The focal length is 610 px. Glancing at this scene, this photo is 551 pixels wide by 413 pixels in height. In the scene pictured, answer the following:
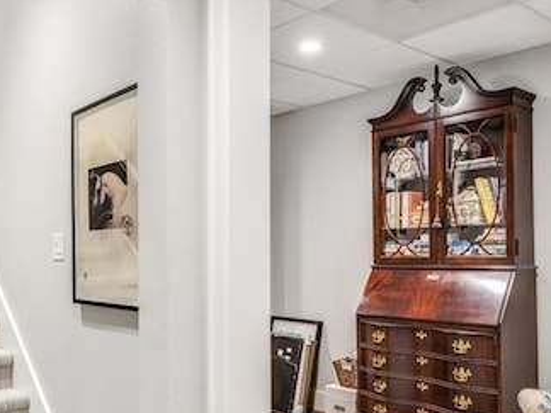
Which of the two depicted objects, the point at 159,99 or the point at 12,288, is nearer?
the point at 159,99

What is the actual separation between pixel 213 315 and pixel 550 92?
245cm

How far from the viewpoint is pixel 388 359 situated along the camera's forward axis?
349cm

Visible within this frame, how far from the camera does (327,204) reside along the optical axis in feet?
14.7

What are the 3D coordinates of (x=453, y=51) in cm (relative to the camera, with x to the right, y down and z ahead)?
(97, -84, 347)

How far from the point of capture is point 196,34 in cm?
195

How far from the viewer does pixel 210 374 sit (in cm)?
187

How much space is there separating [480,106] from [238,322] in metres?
2.15

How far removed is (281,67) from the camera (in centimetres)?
371

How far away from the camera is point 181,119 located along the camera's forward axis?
1893 mm

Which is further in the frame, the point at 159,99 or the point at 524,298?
the point at 524,298

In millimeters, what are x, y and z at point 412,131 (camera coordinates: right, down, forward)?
(801, -435, 3686)

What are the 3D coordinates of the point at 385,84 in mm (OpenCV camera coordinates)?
(706, -790, 4077)

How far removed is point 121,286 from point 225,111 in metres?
0.86

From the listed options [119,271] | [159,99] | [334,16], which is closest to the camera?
[159,99]

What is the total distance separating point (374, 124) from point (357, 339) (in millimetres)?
1329

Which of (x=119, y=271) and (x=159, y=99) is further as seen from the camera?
(x=119, y=271)

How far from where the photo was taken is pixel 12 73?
10.6 feet

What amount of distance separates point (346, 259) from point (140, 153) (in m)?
2.60

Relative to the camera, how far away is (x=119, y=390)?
7.57ft

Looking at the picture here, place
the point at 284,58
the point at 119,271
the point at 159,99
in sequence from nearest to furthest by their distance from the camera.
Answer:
1. the point at 159,99
2. the point at 119,271
3. the point at 284,58

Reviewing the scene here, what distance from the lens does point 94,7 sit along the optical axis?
8.31ft

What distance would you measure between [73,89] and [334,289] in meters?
2.45
